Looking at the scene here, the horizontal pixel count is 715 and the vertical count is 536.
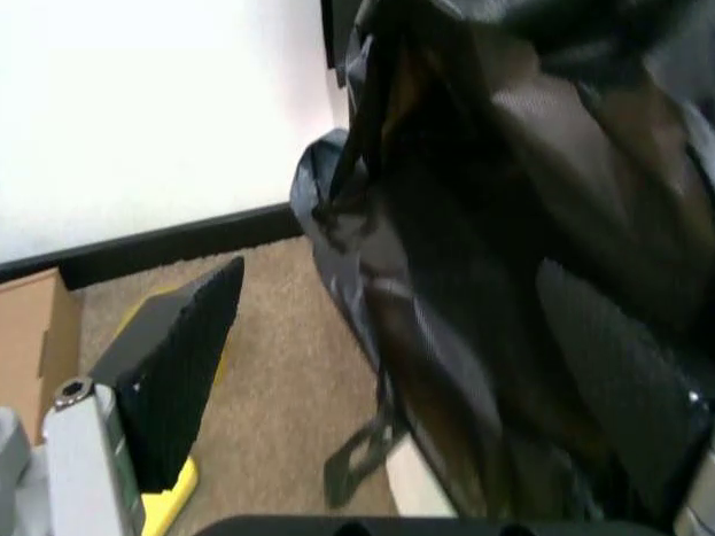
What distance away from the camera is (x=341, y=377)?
47.4cm

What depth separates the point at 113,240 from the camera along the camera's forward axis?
51.0cm

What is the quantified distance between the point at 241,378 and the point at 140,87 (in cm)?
28.0

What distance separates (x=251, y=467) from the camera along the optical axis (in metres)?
0.409

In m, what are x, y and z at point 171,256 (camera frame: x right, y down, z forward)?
(-0.272, -0.012, 0.541)

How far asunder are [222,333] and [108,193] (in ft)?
1.533

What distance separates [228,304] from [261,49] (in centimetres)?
38.5

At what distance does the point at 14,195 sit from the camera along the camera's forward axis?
44.0 cm

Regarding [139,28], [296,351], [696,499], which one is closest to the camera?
[696,499]

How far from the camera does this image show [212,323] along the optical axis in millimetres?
103

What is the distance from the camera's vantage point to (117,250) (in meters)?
0.513

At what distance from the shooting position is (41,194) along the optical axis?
44.8 centimetres

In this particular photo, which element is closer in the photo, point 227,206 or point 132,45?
point 132,45

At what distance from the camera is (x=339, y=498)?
15.59 inches

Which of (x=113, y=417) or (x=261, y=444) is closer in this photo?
(x=113, y=417)

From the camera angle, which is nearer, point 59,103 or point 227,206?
point 59,103

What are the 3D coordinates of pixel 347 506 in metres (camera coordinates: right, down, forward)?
(-0.010, 0.191, 0.391)

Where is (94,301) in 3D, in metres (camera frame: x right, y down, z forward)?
(-0.367, 0.035, 0.513)

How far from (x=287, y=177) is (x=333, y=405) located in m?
0.251

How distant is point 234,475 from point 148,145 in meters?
0.314

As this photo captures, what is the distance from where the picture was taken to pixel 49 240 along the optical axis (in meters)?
0.484

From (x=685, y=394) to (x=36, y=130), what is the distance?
555 millimetres

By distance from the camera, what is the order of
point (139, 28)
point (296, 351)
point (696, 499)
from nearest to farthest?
point (696, 499) → point (139, 28) → point (296, 351)
